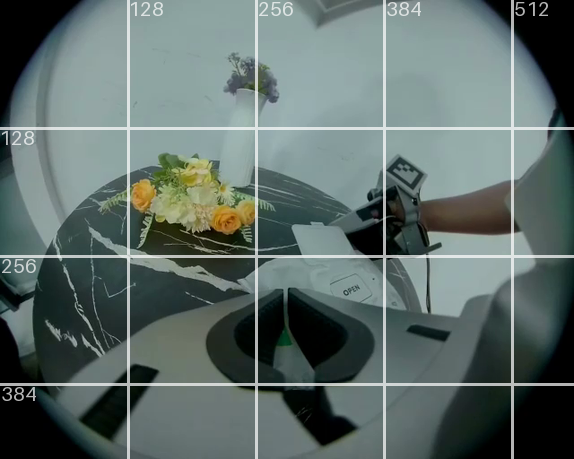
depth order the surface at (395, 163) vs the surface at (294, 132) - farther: the surface at (294, 132)
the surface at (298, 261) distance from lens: 14 cm
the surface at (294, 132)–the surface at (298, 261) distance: 68 cm
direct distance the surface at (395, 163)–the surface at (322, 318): 25 cm
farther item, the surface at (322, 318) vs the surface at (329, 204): the surface at (329, 204)
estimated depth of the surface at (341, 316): 6 cm
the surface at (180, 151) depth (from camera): 38 cm
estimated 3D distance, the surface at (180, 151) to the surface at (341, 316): 61 cm
